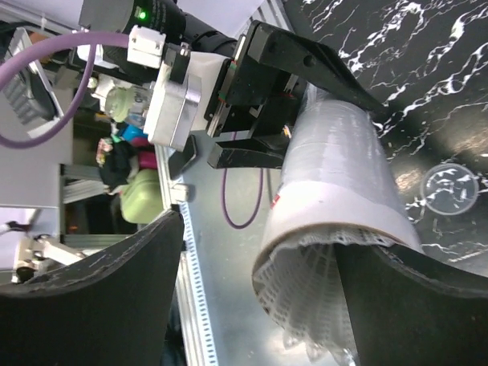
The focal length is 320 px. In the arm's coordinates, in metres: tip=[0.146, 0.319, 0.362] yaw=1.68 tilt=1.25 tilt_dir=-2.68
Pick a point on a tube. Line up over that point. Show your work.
Tube: pixel (56, 44)
Spot straight below the gripper: (463, 236)
Error right in the picture ≈ -0.076 m
Error up in the picture ≈ 0.096 m
Picture right, in the arm's axes = (cos(yaw), sin(yaw)) = (cos(1.68), sin(1.68)) = (-0.109, 0.994)
Picture up, in the arm's axes = (-sin(yaw), cos(yaw)) = (-0.994, -0.109)
Move = error right × picture right + error up × picture up = -0.076 × (-0.109, 0.994) + 0.096 × (-0.994, -0.109) = (-0.087, -0.086) m
Goal = tip + move = (0.146, 0.319) + (-0.087, -0.086) = (0.059, 0.233) m
Length of the move = √((-0.087)² + (-0.086)²) = 0.122 m
Lined up to begin with (within 0.02 m)? 0.122 ≥ 0.02, so no
